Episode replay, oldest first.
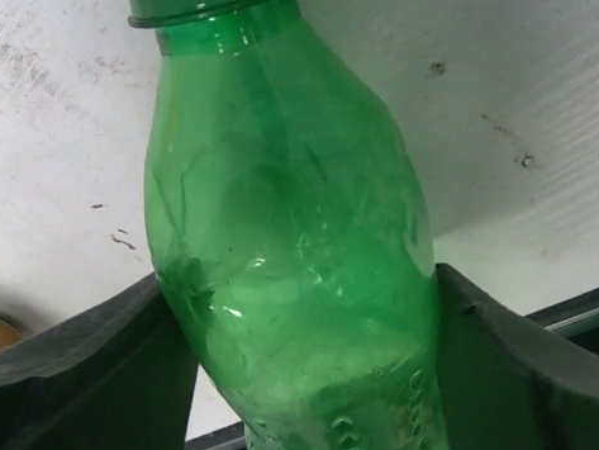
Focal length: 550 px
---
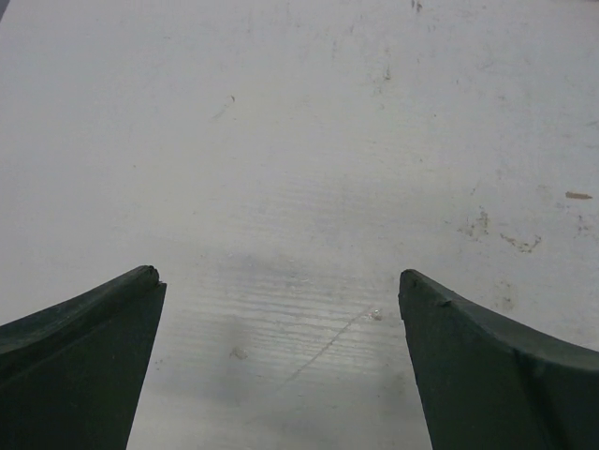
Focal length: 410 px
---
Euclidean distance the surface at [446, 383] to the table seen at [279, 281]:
12.0 centimeters.
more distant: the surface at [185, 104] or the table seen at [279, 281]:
The surface at [185, 104].
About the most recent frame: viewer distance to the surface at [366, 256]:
21.2 centimeters.
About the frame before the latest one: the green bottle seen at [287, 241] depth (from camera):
9.5 centimeters.
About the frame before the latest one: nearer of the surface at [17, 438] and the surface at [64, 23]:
The surface at [17, 438].
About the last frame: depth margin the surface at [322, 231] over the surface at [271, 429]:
3.2 centimeters.
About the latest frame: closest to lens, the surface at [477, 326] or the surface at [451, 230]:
The surface at [477, 326].
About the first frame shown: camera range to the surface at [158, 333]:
11.1 centimeters.
